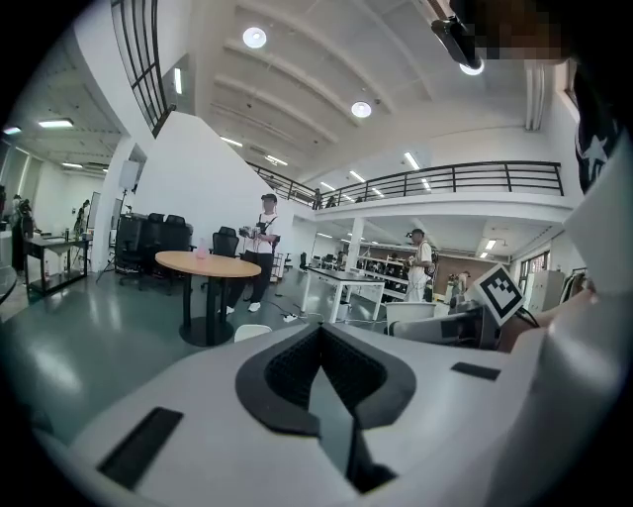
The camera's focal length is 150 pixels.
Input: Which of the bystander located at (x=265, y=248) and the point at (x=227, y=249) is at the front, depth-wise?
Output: bystander located at (x=265, y=248)
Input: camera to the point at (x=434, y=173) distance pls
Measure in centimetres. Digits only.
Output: 309.0
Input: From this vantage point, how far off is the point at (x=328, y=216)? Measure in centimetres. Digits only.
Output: 533.1
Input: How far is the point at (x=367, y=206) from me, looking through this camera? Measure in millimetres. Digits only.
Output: 4056
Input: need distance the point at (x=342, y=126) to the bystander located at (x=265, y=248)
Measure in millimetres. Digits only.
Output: 6155
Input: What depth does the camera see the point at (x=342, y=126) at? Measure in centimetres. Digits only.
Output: 498.7
